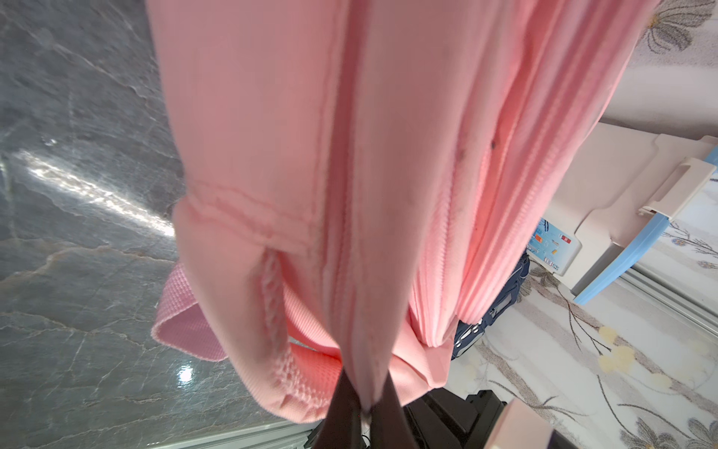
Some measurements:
### From where the camera is, is point x=189, y=385 the more distant one compared to point x=152, y=277? Answer in JSON.
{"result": true}

### Point x=241, y=421 is how far from the camera, in centimetres? Answer in JSON.
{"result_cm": 30.8}

### what is distance of point x=614, y=226 to the camera
Answer in centimetres. Answer in JSON.
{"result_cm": 38.5}

### Which is nearer in depth, point x=107, y=246 or point x=657, y=224? Answer in JSON.
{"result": "point x=107, y=246"}

### Find the distance between point x=107, y=246 and point x=614, y=226. Answer in centimetres. Answer in JSON.
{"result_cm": 57.6}

### Estimate how far point x=122, y=26 lies from point x=189, y=385 in the physical scene. Answer in centimetres. Answer in JSON.
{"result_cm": 24.9}

### Find the distance between point x=122, y=26 and the camera. Answer in centimetres. Answer in JSON.
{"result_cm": 9.6}

